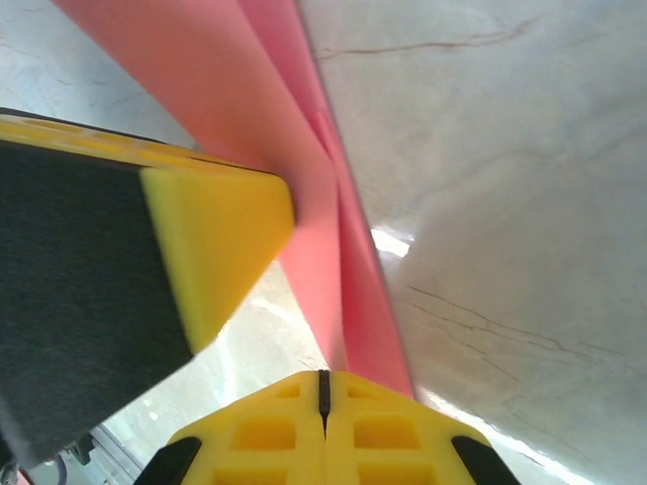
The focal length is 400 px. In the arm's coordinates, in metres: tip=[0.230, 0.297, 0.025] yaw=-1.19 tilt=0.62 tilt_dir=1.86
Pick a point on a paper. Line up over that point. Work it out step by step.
Paper: pixel (334, 273)
Where the gripper would land: (357, 359)
Error right in the image ≈ -0.006 m
Error up in the image ≈ 0.024 m
Image right, in the arm's axes = (cos(yaw), sin(yaw)) = (cos(-1.19), sin(-1.19)) = (0.372, -0.928)
Image up, in the arm's axes = (-sin(yaw), cos(yaw)) = (0.928, 0.372)
Move = error right * image right + error up * image up = -0.006 * (0.372, -0.928) + 0.024 * (0.928, 0.372) = (0.020, 0.014) m
Goal = tip + move = (0.230, 0.297) + (0.020, 0.014) = (0.250, 0.311) m
Distance to move = sqrt(0.020^2 + 0.014^2) = 0.024 m
Lined up before moving (within 0.02 m)? 0.024 >= 0.02, so no
